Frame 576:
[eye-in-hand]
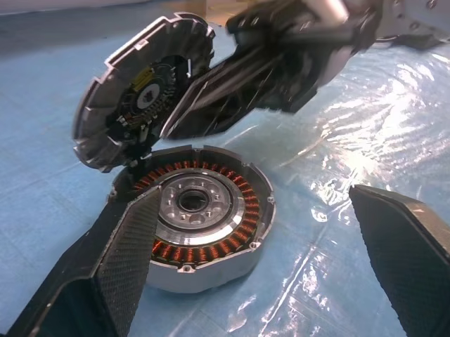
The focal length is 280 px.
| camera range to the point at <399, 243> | 7.4 centimeters |
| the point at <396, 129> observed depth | 30.2 centimeters |
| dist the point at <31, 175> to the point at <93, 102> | 13.8 centimeters |
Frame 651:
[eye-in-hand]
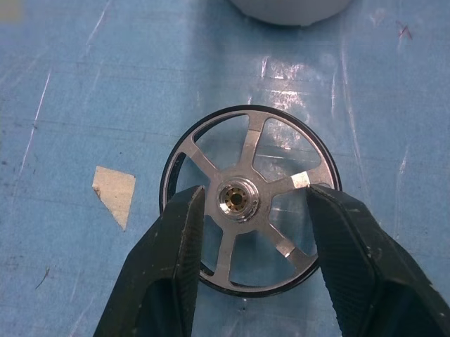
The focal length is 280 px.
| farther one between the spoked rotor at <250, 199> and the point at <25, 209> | The point at <25, 209> |
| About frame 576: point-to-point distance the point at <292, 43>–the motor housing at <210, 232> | 11.0 centimeters |
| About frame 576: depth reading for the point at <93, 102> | 10.7 centimeters |
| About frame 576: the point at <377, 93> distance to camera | 37.5 centimeters |
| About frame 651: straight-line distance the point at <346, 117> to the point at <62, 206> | 16.5 centimeters |
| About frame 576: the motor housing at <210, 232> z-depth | 14.3 centimeters |
